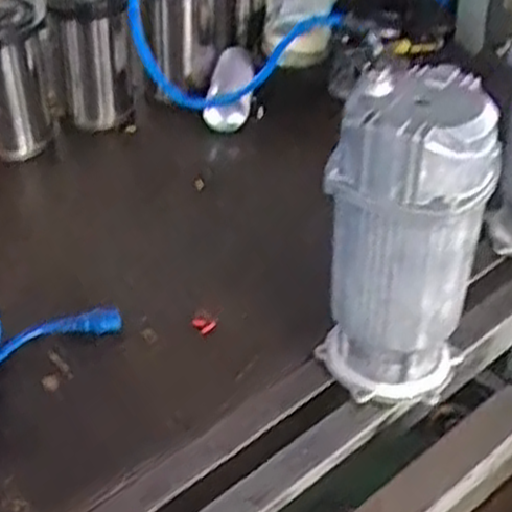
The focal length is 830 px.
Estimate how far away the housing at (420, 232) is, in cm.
75.7
